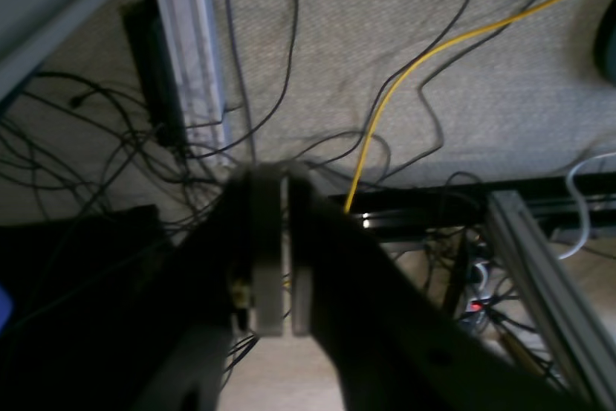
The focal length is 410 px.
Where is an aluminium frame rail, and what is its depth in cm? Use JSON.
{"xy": [555, 301], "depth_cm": 59.6}
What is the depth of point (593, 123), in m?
0.698
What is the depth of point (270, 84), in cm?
64.7
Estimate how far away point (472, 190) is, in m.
0.791
